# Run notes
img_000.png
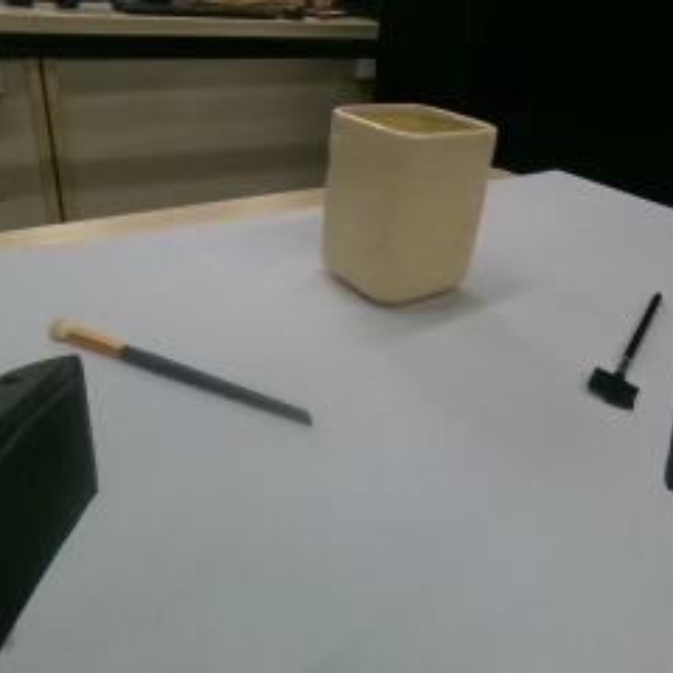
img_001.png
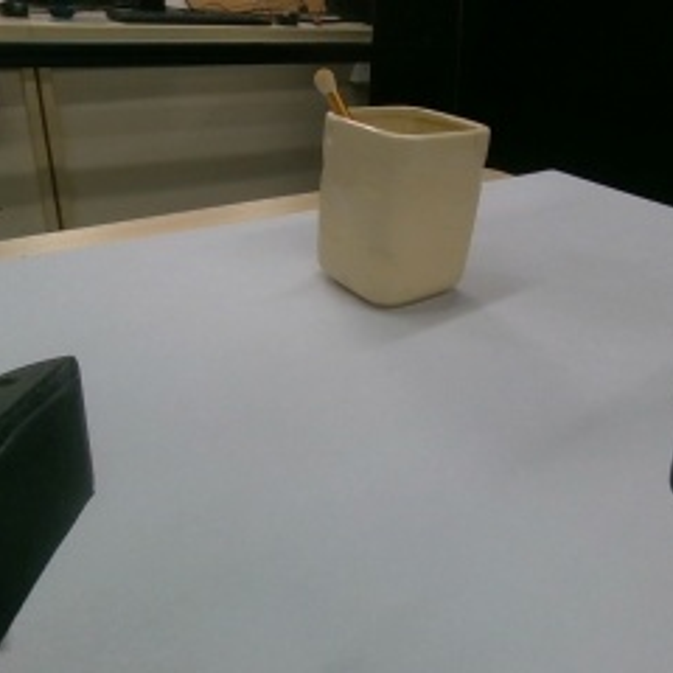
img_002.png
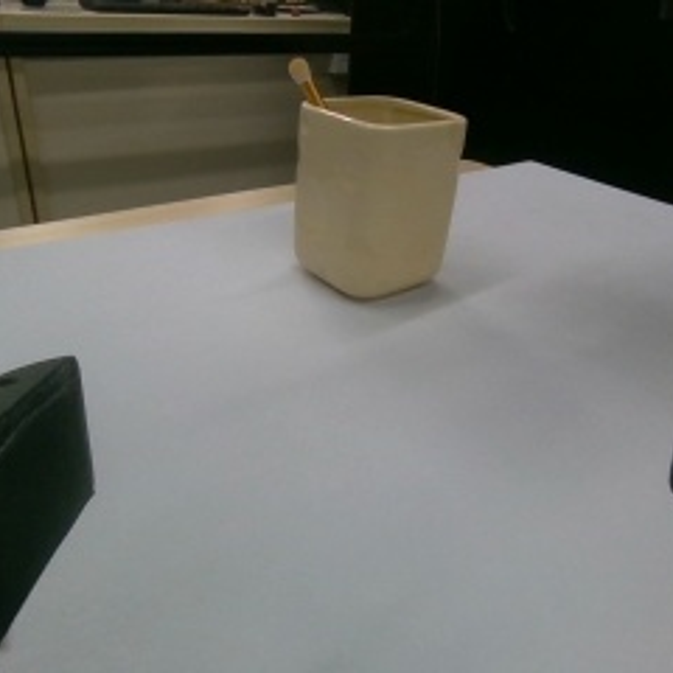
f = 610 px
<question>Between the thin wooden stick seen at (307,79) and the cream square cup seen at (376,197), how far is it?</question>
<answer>About 8.8 cm</answer>
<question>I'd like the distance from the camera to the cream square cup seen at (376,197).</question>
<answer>About 34.9 cm</answer>
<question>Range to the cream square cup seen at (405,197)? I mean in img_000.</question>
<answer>About 35.0 cm</answer>
